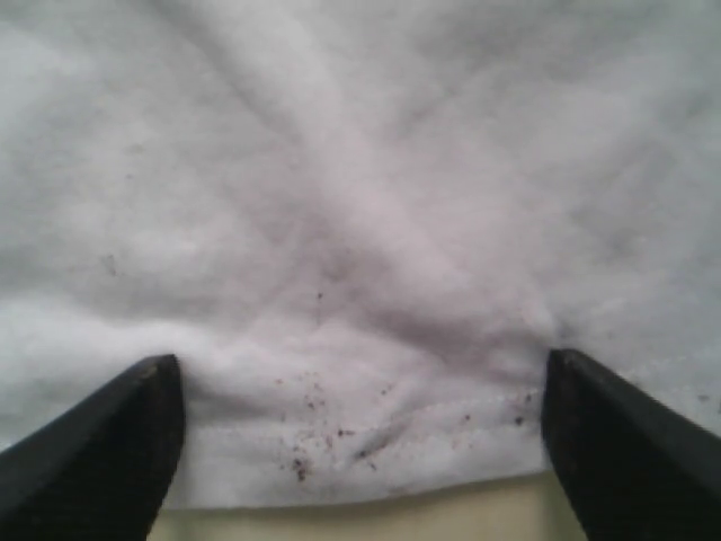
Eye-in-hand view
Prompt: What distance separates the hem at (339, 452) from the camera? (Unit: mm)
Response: 121 millimeters

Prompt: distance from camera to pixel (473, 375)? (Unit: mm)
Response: 123 millimeters

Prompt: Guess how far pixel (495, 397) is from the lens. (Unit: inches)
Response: 4.9 inches

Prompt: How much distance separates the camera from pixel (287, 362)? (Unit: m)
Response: 0.118 meters

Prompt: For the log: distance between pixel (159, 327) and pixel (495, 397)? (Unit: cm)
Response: 7.5 centimeters

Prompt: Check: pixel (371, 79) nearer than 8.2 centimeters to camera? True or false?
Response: false

